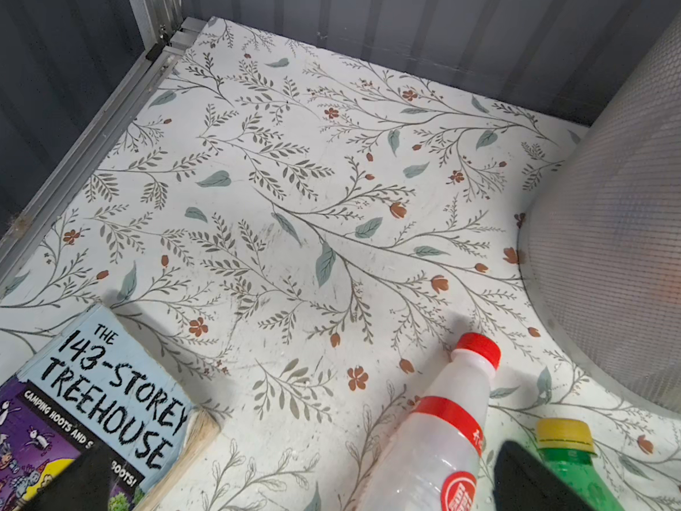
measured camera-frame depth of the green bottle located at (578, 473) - 10 inches
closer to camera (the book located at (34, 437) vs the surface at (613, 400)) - the book located at (34, 437)
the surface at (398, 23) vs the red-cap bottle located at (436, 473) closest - the red-cap bottle located at (436, 473)
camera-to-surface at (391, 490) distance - 9 inches
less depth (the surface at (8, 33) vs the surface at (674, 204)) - the surface at (674, 204)
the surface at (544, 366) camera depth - 13 inches
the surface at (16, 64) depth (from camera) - 12 inches
